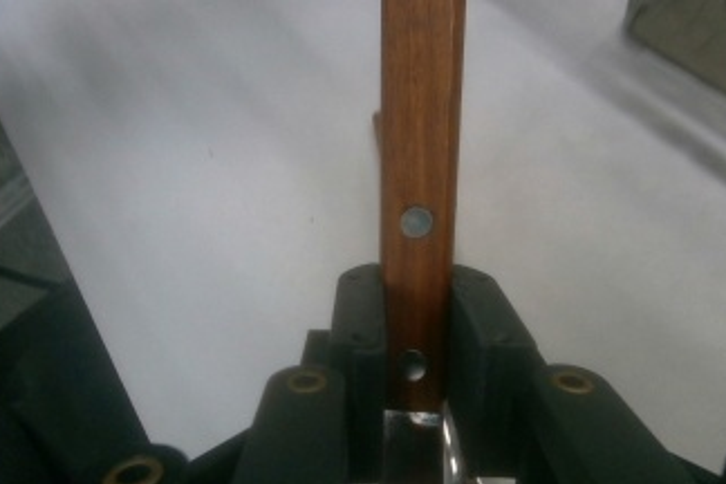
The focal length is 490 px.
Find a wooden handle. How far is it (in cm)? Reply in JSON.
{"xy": [424, 23], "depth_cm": 7.5}
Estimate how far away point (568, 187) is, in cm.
17.1
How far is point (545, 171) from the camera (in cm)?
17.5
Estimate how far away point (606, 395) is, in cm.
6.6
